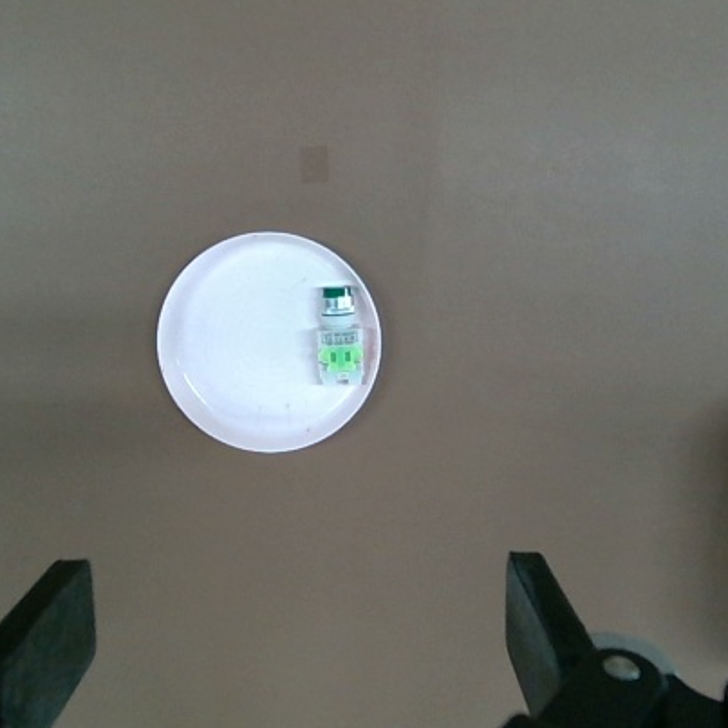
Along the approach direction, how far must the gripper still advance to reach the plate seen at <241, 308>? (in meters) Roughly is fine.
The plate seen at <241, 308> is 0.43 meters ahead.
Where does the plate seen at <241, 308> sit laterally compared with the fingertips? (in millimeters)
For the plate seen at <241, 308>: 82 millimeters left.
